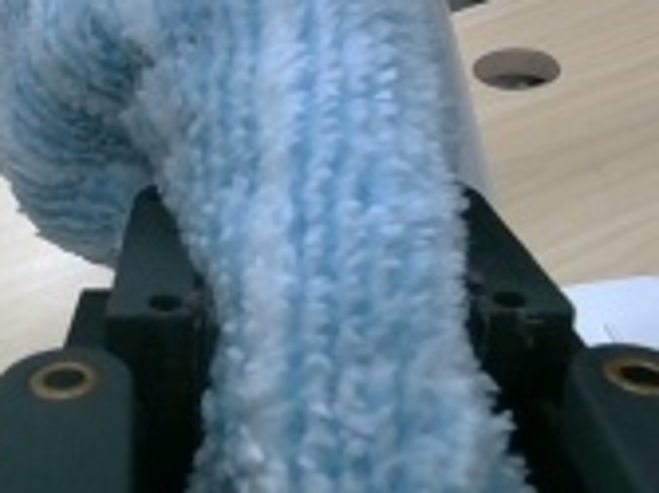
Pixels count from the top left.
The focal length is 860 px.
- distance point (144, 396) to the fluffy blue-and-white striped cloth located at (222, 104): 30 millimeters
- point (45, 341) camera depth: 373 millimeters
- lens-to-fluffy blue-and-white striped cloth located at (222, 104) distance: 86 millimeters
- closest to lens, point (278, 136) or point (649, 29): point (278, 136)
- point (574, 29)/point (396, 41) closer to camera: point (396, 41)
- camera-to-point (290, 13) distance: 87 millimeters
